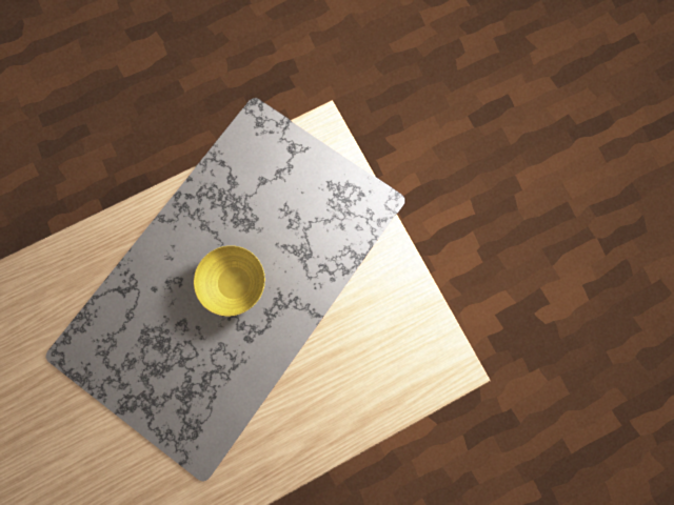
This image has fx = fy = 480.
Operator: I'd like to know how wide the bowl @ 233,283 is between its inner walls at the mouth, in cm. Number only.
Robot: 11.7
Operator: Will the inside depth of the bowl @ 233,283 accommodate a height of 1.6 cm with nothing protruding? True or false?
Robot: True
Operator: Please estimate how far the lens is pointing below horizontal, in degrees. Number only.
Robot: 79
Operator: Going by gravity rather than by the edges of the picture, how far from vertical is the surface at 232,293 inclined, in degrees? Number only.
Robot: 89
